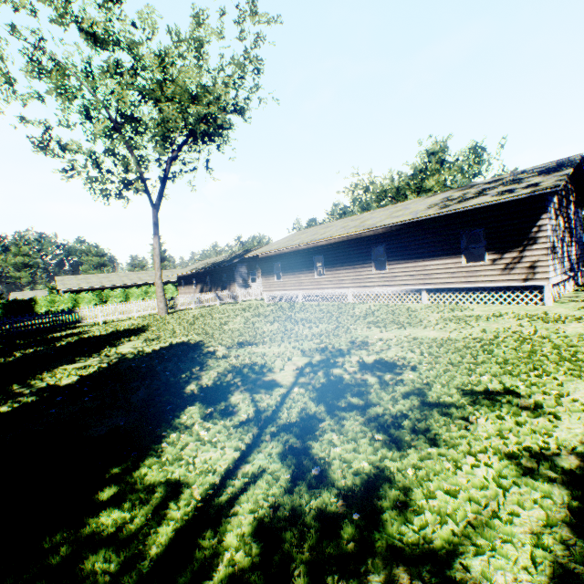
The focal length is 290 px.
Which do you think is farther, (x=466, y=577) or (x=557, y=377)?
(x=557, y=377)

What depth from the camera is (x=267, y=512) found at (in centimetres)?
271

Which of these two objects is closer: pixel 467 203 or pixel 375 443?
pixel 375 443

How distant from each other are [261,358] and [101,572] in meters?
5.87

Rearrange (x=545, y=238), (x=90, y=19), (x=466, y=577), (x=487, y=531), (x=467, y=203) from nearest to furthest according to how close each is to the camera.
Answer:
(x=466, y=577)
(x=487, y=531)
(x=545, y=238)
(x=467, y=203)
(x=90, y=19)

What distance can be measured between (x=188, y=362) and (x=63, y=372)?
358 cm

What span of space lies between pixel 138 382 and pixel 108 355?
4.35 m

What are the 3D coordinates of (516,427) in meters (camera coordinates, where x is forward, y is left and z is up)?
(3.75, -2.89, -1.74)

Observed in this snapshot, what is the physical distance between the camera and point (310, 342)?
31.5 feet

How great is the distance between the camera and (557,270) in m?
12.5

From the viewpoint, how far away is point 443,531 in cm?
227

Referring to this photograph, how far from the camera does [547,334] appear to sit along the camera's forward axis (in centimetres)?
752

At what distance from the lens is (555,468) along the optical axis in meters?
2.88

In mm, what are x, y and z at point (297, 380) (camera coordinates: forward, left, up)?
(6309, -108, -1902)

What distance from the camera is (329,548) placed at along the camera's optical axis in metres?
2.24

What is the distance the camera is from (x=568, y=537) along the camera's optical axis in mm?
2211

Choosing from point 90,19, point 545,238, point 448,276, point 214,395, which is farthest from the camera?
point 90,19

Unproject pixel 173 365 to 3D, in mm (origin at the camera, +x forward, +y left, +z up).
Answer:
(8242, 3336, -2073)

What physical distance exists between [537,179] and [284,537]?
51.3ft

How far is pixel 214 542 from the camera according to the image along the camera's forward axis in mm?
2471

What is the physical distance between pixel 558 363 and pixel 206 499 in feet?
21.5

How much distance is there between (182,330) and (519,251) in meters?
15.2

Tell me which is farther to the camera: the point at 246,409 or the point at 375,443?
the point at 246,409
